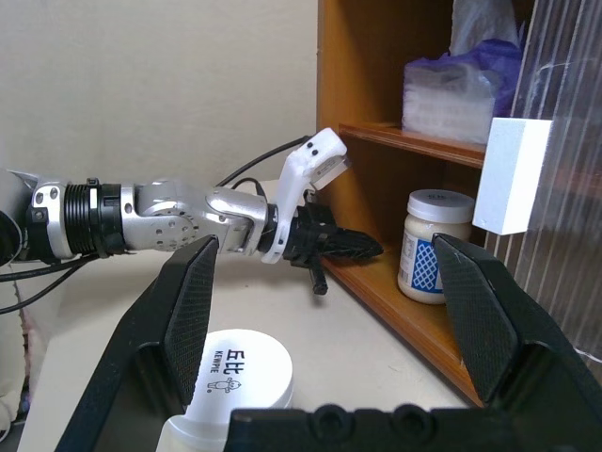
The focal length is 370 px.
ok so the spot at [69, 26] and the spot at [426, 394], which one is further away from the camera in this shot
the spot at [69, 26]
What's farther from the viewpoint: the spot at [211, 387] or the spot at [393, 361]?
the spot at [393, 361]
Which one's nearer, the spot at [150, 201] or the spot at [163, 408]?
the spot at [163, 408]
